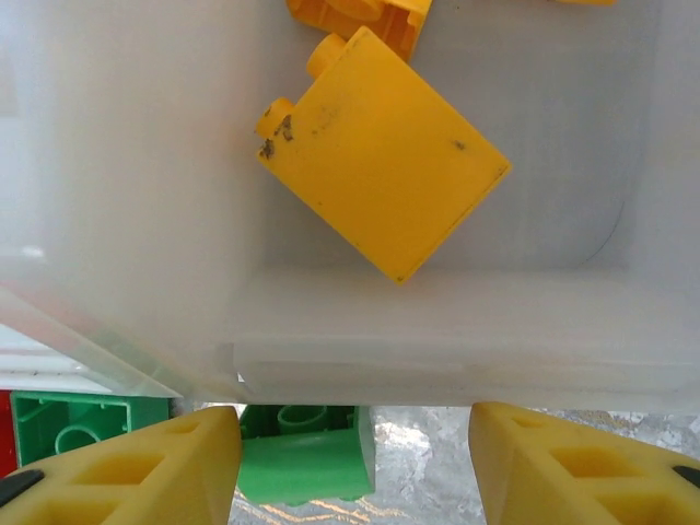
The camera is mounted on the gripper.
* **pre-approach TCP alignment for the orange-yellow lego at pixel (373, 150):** right 0.003 m and up 0.057 m
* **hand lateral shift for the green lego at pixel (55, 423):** left 0.079 m
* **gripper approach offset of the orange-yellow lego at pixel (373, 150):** 0.013 m
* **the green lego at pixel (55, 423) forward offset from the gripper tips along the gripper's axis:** 0.014 m
